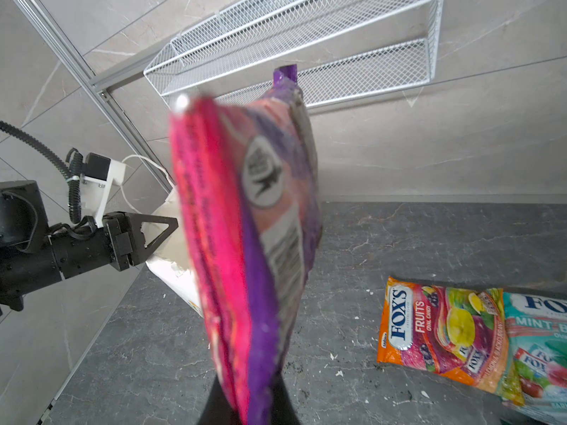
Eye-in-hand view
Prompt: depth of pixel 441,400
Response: Approx. 35.2 centimetres

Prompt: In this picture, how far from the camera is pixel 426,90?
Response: Approx. 43.6 centimetres

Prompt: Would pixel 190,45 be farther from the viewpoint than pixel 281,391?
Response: Yes

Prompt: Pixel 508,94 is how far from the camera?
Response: Approx. 41.5 centimetres

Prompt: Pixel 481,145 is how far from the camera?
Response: Approx. 47.8 centimetres

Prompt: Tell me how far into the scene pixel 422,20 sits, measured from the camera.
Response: Approx. 37.2 centimetres

